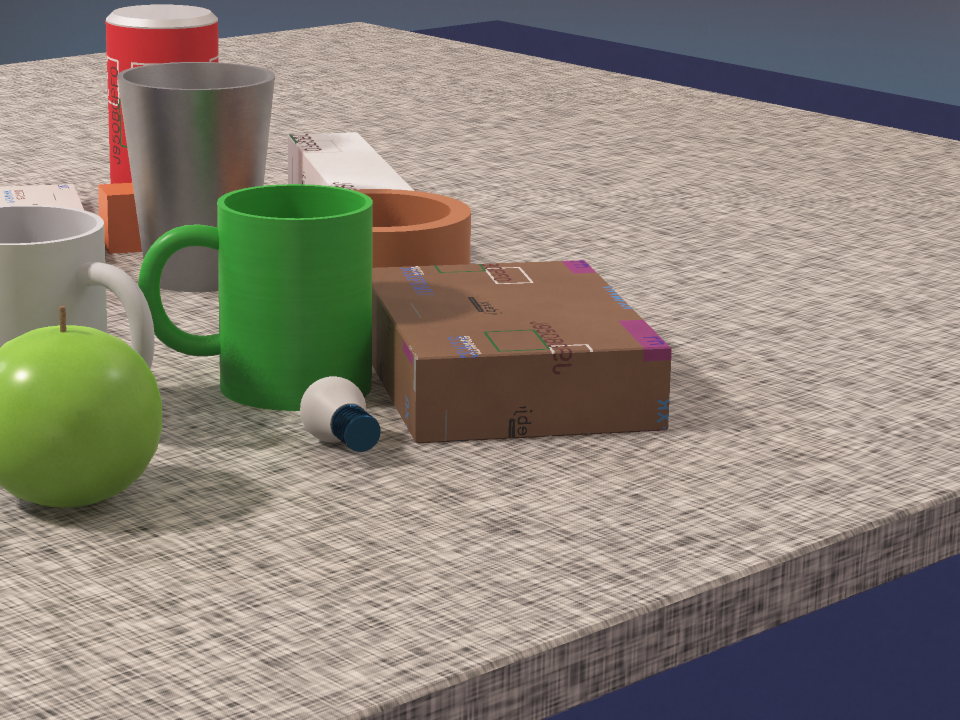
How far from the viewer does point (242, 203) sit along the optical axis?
1094mm

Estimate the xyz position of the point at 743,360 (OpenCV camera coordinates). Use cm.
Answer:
(13.0, 0.0, 115.4)

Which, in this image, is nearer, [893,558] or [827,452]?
[893,558]

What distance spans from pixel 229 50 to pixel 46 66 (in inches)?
6.54

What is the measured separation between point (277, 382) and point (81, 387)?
0.166 m

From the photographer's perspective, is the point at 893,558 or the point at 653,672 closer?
the point at 653,672

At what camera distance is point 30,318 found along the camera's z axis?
39.33 inches

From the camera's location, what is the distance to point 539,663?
0.823 metres

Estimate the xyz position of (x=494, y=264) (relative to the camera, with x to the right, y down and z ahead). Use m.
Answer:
(0.007, -0.048, 1.168)

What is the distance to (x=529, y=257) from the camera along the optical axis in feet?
4.391

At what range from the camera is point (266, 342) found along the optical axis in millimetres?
1058

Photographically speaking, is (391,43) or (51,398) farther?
(391,43)

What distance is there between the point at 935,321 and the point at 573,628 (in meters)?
0.455

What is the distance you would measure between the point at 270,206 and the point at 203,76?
0.209m

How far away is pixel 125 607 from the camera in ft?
2.783

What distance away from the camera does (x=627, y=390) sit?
103.9 centimetres

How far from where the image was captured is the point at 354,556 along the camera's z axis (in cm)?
89.9

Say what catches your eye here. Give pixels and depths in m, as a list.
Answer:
- bulb (339, 414): 1.000 m
- cup (193, 151): 1.223 m
